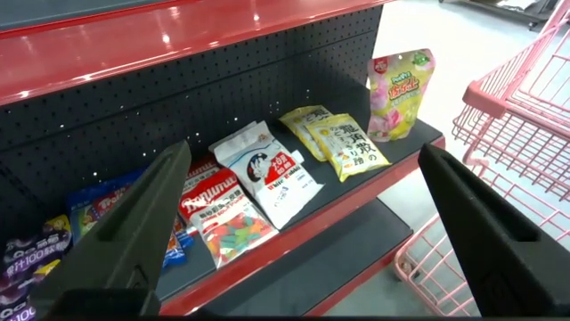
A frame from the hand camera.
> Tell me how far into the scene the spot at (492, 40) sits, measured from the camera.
243.6 centimeters
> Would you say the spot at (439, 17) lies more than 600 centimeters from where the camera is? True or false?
false
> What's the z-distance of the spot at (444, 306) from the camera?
89.5 centimeters
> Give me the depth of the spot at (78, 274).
7.0 centimeters
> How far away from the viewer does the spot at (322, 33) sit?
69.5 centimeters
